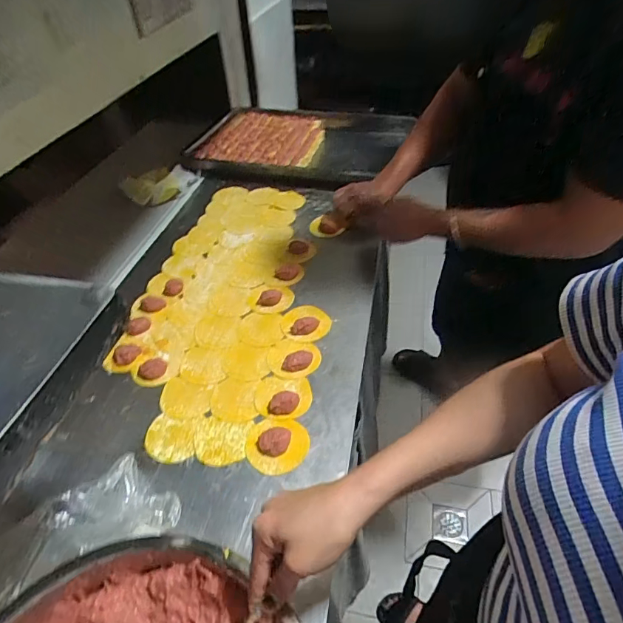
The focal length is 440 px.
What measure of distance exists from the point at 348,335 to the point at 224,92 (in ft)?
3.39

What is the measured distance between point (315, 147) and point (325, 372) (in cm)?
79.1

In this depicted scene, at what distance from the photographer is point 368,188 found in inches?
35.41

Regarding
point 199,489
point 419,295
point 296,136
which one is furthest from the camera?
point 419,295

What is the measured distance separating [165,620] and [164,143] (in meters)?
1.04

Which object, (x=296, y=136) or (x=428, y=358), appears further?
(x=428, y=358)

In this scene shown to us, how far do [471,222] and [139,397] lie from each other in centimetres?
57.1

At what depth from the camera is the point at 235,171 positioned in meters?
1.12

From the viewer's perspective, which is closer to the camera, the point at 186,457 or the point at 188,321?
the point at 186,457

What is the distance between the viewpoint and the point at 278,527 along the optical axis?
32.0 cm

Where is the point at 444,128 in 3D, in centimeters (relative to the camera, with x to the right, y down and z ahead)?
(24.3, -33.5, 79.5)

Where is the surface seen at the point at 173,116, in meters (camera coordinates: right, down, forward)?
(-0.338, -0.477, 1.068)

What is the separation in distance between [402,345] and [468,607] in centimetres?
91.3

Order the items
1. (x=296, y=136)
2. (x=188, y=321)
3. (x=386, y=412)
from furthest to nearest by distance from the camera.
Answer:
(x=386, y=412), (x=296, y=136), (x=188, y=321)

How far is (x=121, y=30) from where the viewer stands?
87.6 centimetres

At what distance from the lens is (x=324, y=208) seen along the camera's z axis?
1.00 meters

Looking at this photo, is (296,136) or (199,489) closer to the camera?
(199,489)

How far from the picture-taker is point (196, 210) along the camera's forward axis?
0.99m

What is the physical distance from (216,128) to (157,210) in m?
0.35

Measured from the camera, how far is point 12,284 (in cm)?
36.7

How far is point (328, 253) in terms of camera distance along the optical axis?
862 mm

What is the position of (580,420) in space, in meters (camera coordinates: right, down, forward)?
(0.134, 0.054, 0.216)

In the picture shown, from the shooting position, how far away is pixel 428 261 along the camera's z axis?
62.98 inches
